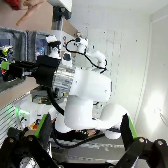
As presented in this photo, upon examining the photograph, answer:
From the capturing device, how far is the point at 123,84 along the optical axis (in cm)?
332.5

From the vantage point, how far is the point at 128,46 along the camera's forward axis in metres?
3.103

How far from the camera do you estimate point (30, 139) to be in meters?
0.087

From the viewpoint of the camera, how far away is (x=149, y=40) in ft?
9.726

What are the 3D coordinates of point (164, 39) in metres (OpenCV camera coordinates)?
(1.758, -0.964, 2.261)

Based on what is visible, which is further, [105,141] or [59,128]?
[105,141]

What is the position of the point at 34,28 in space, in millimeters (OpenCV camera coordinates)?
(-290, -325, 659)

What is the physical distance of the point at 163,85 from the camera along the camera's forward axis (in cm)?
225.7

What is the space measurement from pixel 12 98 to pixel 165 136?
8.060ft

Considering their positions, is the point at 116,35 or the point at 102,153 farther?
the point at 116,35

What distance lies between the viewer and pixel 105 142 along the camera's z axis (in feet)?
10.289

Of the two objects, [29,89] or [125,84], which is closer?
[29,89]

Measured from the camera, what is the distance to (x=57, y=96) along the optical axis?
1986 millimetres

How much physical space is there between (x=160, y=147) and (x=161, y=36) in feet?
10.040

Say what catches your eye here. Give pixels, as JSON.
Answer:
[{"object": "red can", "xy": [12, 3]}]

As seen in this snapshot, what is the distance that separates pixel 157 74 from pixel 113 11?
1.953 meters

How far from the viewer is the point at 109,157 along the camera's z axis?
278.7 cm

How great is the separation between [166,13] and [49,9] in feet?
8.661
